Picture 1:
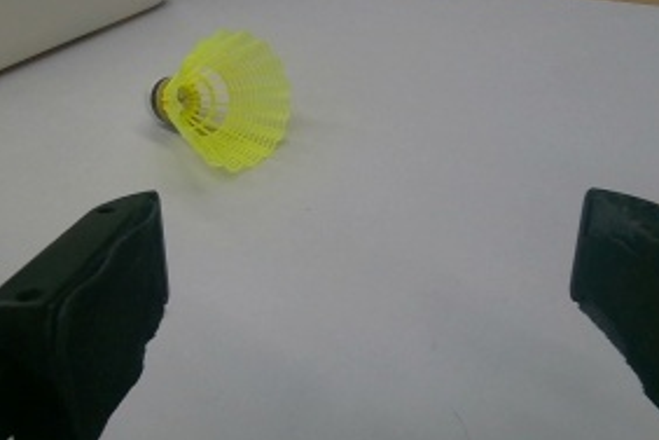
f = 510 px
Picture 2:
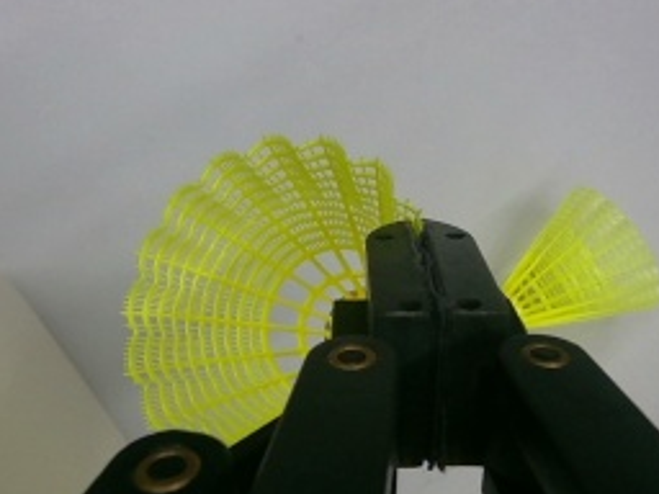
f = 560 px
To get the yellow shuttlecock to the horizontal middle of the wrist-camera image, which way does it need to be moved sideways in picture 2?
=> left
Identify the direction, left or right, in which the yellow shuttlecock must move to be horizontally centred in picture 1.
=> right
